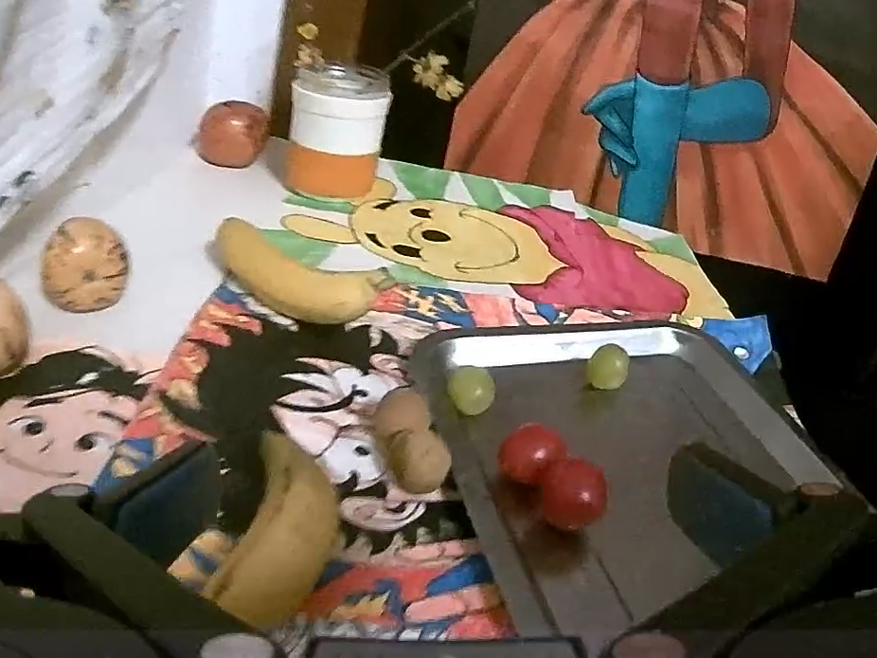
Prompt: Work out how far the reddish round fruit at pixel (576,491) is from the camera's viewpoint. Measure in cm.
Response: It's roughly 28 cm from the lens.

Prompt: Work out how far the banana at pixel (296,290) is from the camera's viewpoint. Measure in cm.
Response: It's roughly 40 cm from the lens.

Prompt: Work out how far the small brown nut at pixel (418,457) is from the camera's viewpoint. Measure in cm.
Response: It's roughly 29 cm from the lens.

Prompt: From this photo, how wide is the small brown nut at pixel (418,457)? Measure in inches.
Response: About 1 in, judging by the image.

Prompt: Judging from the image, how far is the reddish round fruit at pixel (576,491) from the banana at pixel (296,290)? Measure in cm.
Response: About 20 cm, straight-line.

